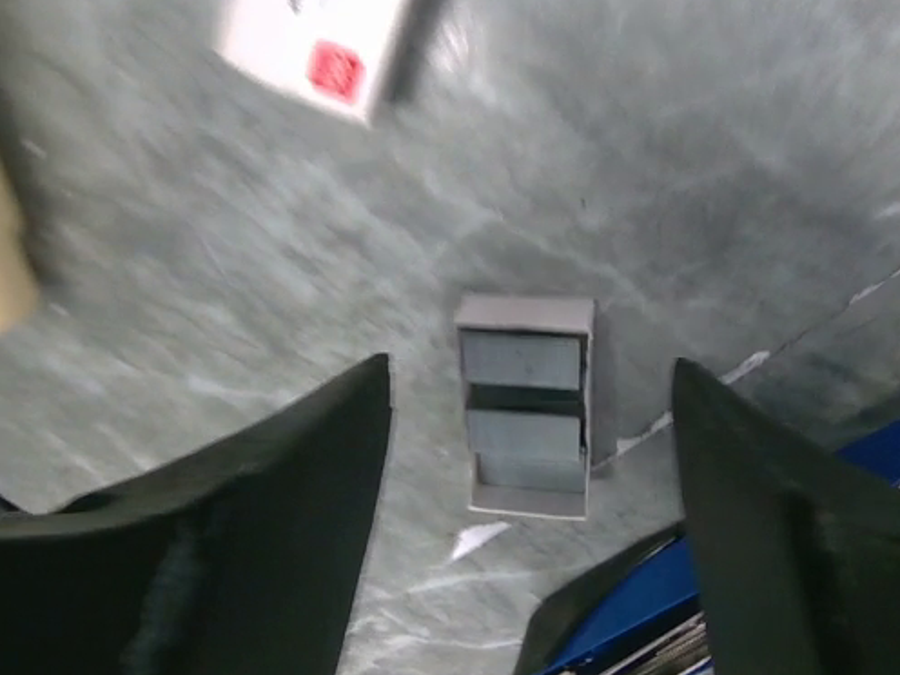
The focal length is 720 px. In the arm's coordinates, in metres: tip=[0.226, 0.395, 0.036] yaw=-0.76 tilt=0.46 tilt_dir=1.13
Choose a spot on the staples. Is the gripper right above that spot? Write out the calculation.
Staples: at (528, 430)
Where the gripper would land: (534, 357)
Error right in the image ~ -0.002 m
Error up in the image ~ -0.020 m
Image right, in the arm's axes = (cos(yaw), sin(yaw)) = (cos(-0.76), sin(-0.76)) = (0.725, -0.689)
Image up, in the arm's axes = (-sin(yaw), cos(yaw)) = (0.689, 0.725)
Move = error right * image right + error up * image up = -0.002 * (0.725, -0.689) + (-0.020) * (0.689, 0.725) = (-0.015, -0.013) m
Target = tip + move = (0.226, 0.395) + (-0.015, -0.013) = (0.211, 0.382) m
Length of the move = sqrt((-0.015)**2 + (-0.013)**2) = 0.01985 m
Lined up (within 0.02 m)? 0.01985 < 0.02, so yes
